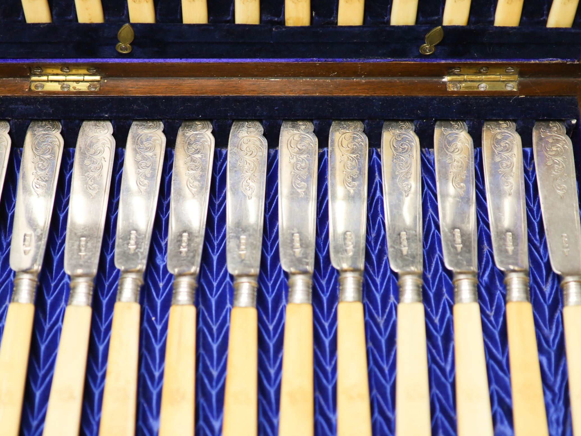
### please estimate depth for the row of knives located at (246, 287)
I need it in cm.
61.7cm.

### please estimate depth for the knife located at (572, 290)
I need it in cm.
61.8cm.

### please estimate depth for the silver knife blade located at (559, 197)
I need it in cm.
64.4cm.

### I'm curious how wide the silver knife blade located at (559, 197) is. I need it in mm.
22mm.

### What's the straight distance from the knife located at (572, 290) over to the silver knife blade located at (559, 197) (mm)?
60mm.

